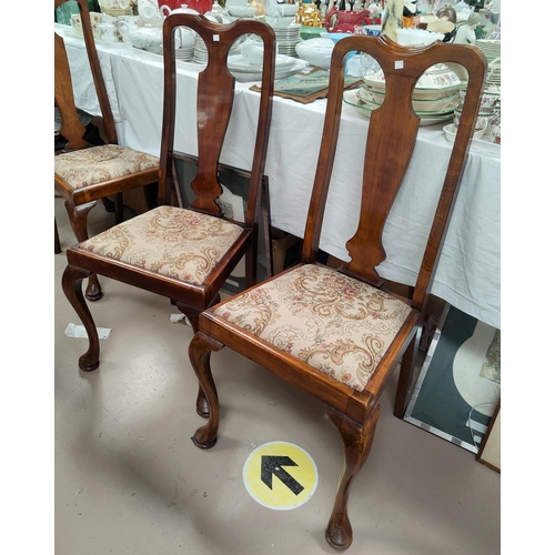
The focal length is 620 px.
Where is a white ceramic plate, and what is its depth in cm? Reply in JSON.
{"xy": [369, 109], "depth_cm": 163.5}
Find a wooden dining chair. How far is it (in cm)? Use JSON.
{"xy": [349, 298], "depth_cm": 157.9}
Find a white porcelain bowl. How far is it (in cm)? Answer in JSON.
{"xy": [426, 79], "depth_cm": 154.1}
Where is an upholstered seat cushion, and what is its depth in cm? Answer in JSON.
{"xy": [321, 320], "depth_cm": 150.1}
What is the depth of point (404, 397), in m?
1.835
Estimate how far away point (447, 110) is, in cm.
160.1
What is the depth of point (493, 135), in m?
1.564
